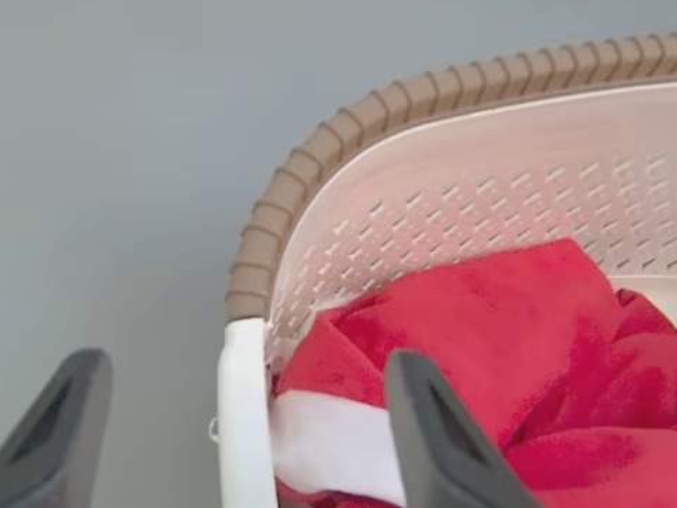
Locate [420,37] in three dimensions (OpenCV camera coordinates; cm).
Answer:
(3.8, -10.5, 36.3)

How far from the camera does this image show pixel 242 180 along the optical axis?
318mm

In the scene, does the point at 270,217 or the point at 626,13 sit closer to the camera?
the point at 270,217

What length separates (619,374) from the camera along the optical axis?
0.27 m

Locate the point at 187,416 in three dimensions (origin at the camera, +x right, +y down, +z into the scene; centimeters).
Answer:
(-6.2, 6.7, 27.9)

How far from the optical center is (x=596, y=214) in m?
0.28

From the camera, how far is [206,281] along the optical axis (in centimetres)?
30.0

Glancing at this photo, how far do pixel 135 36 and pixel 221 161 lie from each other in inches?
2.91

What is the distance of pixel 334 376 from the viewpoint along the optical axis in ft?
0.65

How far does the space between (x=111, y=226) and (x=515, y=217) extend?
16.4 cm

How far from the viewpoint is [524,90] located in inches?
7.94

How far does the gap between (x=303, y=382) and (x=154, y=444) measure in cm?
10.4

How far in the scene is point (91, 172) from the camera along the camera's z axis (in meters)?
0.30

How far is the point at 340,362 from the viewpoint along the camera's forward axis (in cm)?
19.8

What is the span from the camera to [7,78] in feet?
1.00

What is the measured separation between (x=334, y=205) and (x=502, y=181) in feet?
0.23

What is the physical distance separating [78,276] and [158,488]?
96 millimetres

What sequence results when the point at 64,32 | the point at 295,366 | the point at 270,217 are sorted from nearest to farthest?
1. the point at 270,217
2. the point at 295,366
3. the point at 64,32

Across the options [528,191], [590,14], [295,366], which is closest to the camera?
[295,366]

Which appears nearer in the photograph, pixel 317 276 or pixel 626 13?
pixel 317 276

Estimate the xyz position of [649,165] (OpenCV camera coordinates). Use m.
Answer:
(0.105, -0.029, 0.262)

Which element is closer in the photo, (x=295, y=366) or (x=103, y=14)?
(x=295, y=366)

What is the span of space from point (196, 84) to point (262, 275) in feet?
0.66
